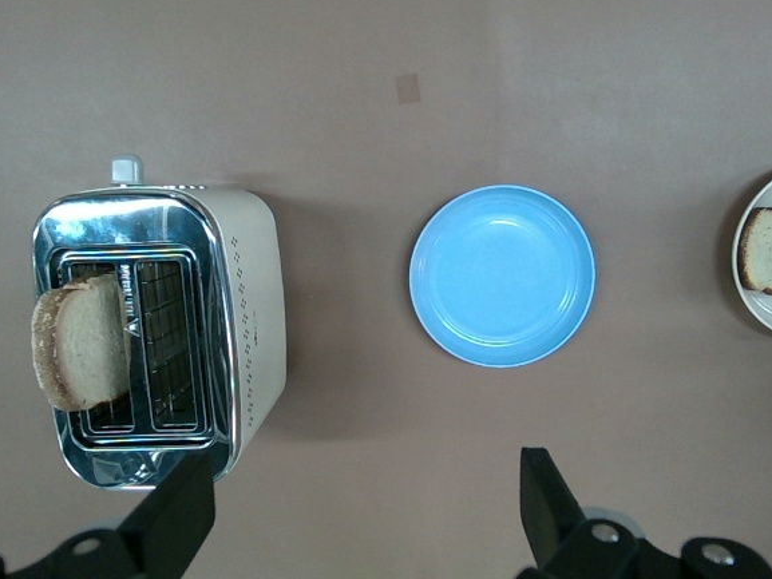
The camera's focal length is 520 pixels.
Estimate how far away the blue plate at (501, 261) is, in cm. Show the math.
True size ≈ 19.9 cm
Opposite edges: (410, 276), (594, 276)
Size in the image = 594 − 410 = 184 px
Depth = focal length × true size ÷ size in the image = 520 × 19.9 ÷ 184 = 56.2 cm
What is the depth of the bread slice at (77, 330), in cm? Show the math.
True size ≈ 9.9 cm
Opposite edges: (72, 279), (87, 408)
Size in the image = √((87 − 72)² + (408 − 279)²) = 130 px
Depth = focal length × true size ÷ size in the image = 520 × 9.9 ÷ 130 = 39.6 cm
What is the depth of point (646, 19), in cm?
54.0
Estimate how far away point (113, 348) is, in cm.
41.1
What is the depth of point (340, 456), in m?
0.614
